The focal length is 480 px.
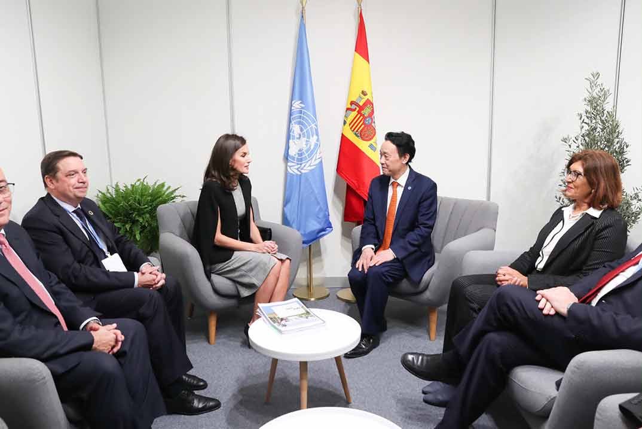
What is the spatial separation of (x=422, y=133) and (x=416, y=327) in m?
1.80

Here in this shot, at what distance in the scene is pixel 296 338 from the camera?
7.79ft

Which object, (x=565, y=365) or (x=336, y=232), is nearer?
(x=565, y=365)

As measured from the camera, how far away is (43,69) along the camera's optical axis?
3.34 metres

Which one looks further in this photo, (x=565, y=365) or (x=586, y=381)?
(x=565, y=365)

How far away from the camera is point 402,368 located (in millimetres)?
3066

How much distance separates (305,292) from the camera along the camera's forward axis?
445 centimetres

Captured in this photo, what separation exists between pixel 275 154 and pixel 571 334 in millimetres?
3031

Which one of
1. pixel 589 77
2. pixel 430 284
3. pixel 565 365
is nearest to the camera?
pixel 565 365

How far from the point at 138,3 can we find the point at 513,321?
3932 mm

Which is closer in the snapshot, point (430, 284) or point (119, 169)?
point (430, 284)

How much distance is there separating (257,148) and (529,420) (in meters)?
3.16

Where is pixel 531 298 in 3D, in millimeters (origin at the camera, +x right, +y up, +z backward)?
(949, -381, -2178)

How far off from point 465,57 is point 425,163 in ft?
3.29

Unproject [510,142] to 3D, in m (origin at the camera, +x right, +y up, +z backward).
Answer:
(1.75, 0.66, -4.45)

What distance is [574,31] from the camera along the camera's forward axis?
4.12 meters

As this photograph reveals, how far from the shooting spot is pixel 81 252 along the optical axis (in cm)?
259

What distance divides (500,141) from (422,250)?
163 cm

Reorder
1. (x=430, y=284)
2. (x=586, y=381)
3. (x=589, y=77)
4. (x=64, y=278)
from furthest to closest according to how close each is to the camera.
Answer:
(x=589, y=77), (x=430, y=284), (x=64, y=278), (x=586, y=381)

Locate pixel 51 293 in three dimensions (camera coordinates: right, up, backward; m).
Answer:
(-1.24, -0.36, -2.22)

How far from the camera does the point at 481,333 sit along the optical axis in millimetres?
2324

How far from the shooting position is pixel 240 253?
3367 millimetres

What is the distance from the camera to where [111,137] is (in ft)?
14.3
